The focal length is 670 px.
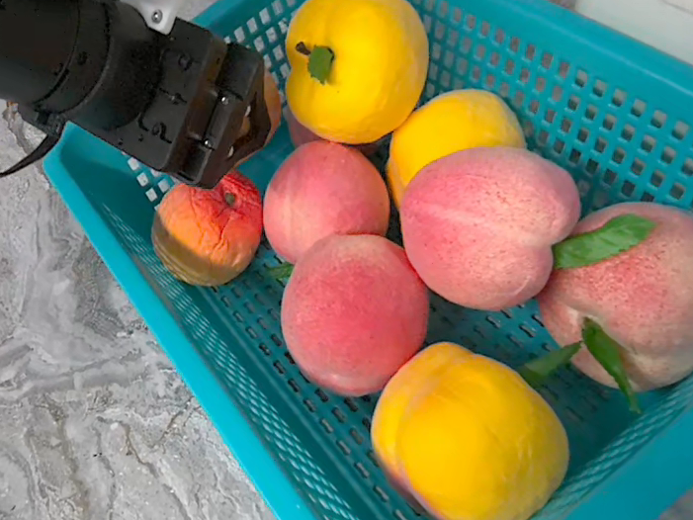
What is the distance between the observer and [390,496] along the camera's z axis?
1.174ft

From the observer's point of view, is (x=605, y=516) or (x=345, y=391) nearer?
(x=605, y=516)

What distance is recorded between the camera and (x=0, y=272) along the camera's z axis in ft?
1.580

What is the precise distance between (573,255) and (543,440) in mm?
79

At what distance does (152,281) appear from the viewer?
0.347 meters

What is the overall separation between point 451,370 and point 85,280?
11.22 inches

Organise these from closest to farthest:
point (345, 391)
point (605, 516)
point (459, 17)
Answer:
point (605, 516) < point (345, 391) < point (459, 17)

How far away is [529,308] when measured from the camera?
0.409 meters

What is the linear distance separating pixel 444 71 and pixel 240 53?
0.163 meters

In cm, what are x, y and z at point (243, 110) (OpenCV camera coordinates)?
(-5.5, -7.1, 33.7)

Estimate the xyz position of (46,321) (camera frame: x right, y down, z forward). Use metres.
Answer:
(-0.220, 0.042, 0.449)

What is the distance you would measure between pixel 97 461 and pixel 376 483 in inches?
6.67

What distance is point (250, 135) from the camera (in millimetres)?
382

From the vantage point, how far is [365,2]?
0.371 m

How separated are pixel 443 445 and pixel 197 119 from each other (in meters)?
0.179

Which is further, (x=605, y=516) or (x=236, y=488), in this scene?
(x=236, y=488)

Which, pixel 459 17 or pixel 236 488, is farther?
pixel 459 17

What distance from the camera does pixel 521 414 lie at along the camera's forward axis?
0.972 ft

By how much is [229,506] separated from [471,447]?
0.148 metres

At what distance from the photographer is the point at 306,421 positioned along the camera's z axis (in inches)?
15.10

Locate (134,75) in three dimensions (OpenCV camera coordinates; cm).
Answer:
(-10.1, -8.1, 30.1)

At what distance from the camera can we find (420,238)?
1.088 feet

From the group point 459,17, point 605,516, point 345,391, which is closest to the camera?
point 605,516
